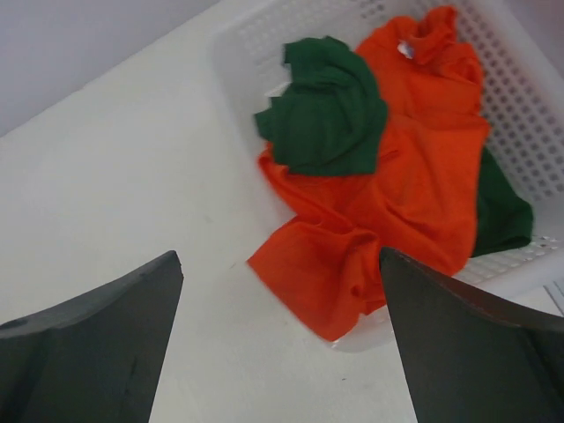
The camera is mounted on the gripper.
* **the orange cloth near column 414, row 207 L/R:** right
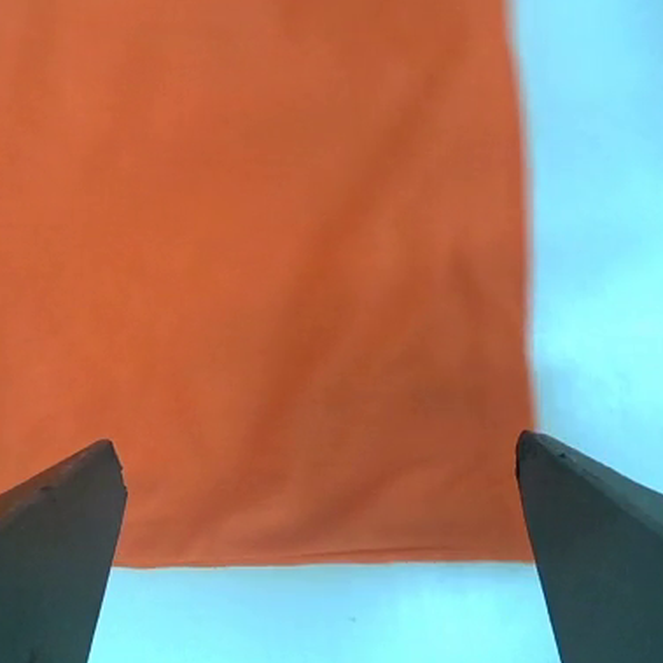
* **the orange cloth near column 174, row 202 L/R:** left
